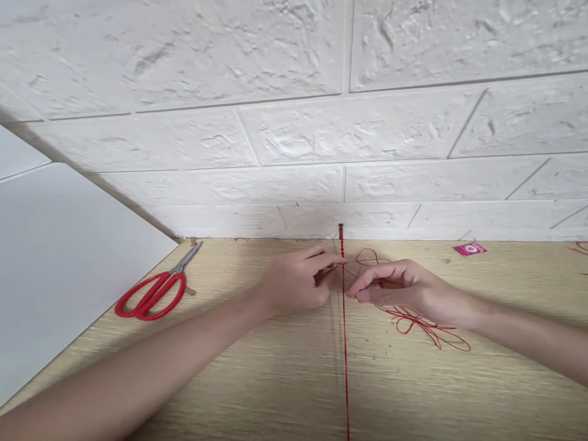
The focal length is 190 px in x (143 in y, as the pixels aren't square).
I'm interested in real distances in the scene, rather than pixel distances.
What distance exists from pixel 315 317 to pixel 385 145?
28.2cm

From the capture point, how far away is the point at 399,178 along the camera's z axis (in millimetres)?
217

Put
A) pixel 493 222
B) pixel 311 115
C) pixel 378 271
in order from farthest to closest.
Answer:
pixel 493 222
pixel 378 271
pixel 311 115

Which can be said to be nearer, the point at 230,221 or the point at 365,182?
the point at 365,182

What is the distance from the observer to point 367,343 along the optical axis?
218 mm

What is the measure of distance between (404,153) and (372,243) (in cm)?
20.3

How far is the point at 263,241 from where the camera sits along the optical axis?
376 millimetres

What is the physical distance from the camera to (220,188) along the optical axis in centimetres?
27.2

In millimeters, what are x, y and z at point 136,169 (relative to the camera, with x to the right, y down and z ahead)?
(-198, -84, 262)

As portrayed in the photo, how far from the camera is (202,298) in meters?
0.304

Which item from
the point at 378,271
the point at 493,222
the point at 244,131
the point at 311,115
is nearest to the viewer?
the point at 311,115

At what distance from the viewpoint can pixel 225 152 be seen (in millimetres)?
215

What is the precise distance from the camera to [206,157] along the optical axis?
0.744ft

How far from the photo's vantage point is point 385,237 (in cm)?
32.4

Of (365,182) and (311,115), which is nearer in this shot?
(311,115)

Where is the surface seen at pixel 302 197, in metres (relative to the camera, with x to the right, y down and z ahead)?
(0.012, -0.042, 0.265)

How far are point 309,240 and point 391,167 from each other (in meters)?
0.216

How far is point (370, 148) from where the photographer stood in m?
0.189

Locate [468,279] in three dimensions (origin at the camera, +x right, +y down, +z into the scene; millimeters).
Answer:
(253, 113, 258)

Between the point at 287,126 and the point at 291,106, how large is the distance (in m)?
0.020

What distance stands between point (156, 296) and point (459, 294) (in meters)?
0.406

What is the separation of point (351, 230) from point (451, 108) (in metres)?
0.229

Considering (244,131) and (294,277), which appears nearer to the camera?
(244,131)
